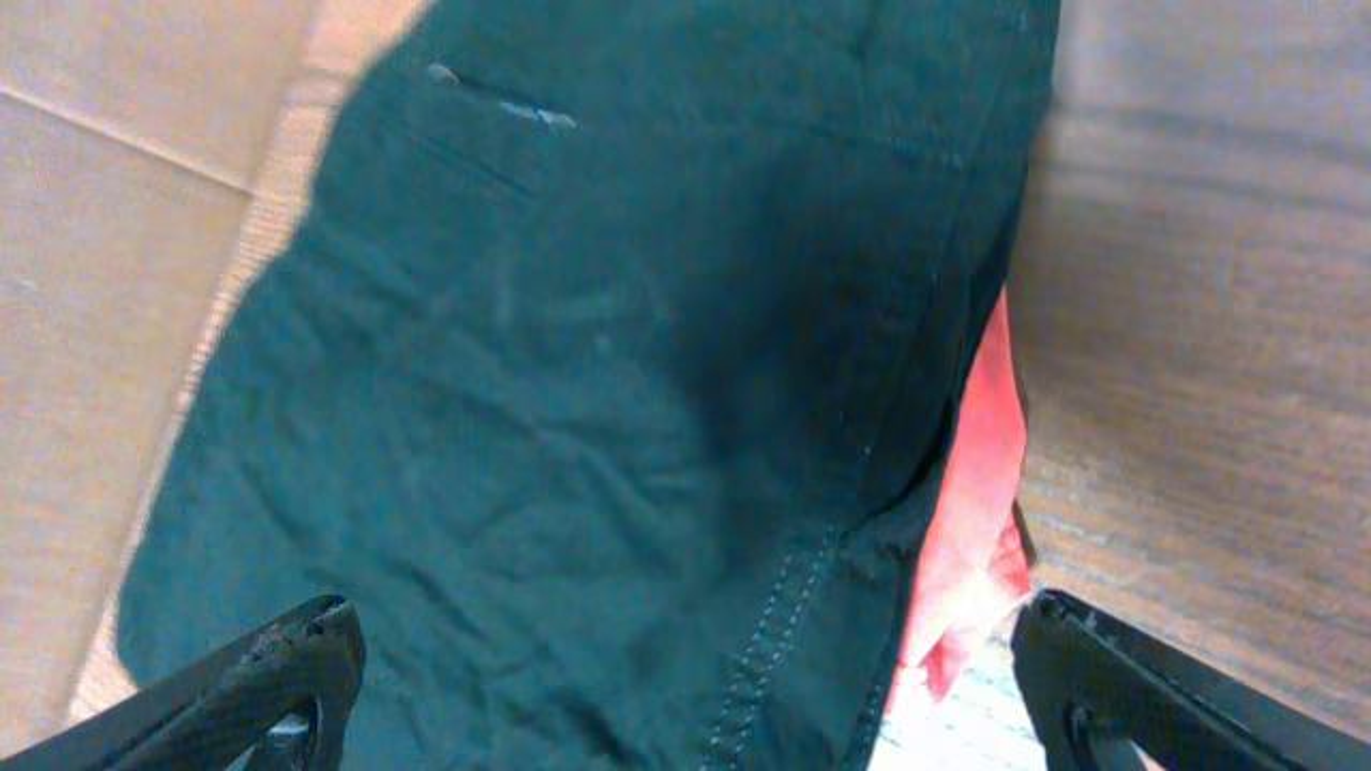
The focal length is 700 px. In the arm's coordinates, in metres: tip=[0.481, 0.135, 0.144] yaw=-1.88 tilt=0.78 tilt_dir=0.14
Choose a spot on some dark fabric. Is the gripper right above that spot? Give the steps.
Dark fabric: at (564, 568)
Where the gripper would land: (807, 602)
Offset right in the picture: about -0.065 m
Offset up in the picture: about 0.006 m
Picture right, in the arm's axes = (cos(yaw), sin(yaw)) = (cos(-1.88), sin(-1.88)) = (-0.304, -0.953)
Picture up, in the arm's axes = (-sin(yaw), cos(yaw)) = (0.953, -0.304)
Move = offset right * picture right + offset up * picture up = -0.065 * (-0.304, -0.953) + 0.006 * (0.953, -0.304) = (0.025, 0.060) m
New position = tip + move = (0.481, 0.135) + (0.025, 0.060) = (0.506, 0.195) m
Distance to move = sqrt(0.025^2 + 0.060^2) = 0.065 m
Lined up (within 0.02 m)? 0.065 >= 0.02, so no
